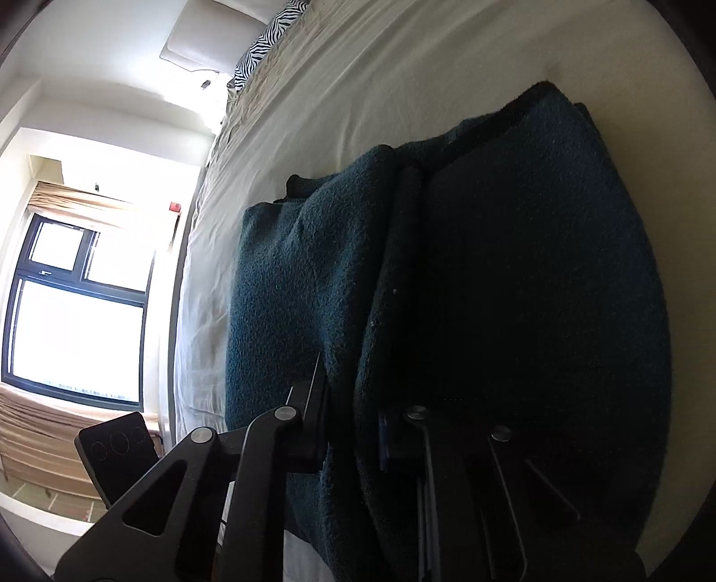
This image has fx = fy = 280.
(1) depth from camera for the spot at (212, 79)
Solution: 1341 millimetres
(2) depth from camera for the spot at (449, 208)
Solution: 114 millimetres
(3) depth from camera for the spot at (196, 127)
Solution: 1796 millimetres
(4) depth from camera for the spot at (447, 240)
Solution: 113 millimetres
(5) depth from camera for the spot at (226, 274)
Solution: 339 millimetres
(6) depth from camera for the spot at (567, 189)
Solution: 75 millimetres
